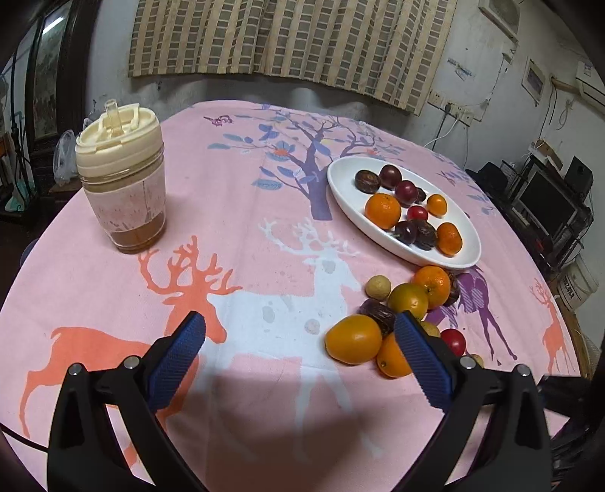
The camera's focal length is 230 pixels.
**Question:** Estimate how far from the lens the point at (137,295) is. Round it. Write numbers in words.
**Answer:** fifteen centimetres

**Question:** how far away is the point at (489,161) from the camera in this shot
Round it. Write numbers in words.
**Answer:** one hundred five centimetres

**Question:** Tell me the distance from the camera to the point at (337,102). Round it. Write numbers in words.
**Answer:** ninety-three centimetres

